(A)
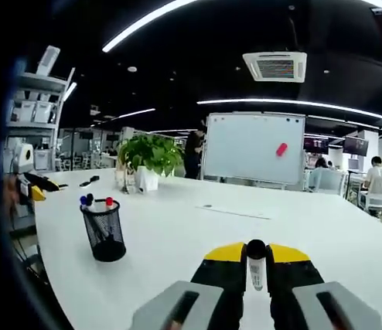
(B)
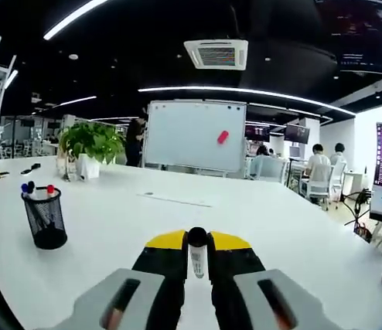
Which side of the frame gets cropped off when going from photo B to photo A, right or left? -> right
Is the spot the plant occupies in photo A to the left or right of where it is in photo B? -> right
